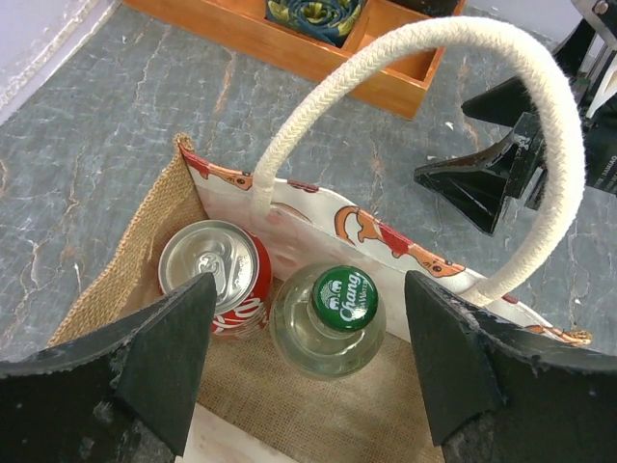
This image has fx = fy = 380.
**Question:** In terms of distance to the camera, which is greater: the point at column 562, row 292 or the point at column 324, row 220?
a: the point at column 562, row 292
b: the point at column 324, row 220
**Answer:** a

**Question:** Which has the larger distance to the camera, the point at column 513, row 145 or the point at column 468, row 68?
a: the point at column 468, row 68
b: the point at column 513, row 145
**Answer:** a

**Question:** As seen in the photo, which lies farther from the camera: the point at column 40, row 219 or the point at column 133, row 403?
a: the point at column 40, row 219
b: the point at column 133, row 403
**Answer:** a

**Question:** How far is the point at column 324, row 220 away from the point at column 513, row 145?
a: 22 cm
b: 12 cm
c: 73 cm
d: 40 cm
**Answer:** b

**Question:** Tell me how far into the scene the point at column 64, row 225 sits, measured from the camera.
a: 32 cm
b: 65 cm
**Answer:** a

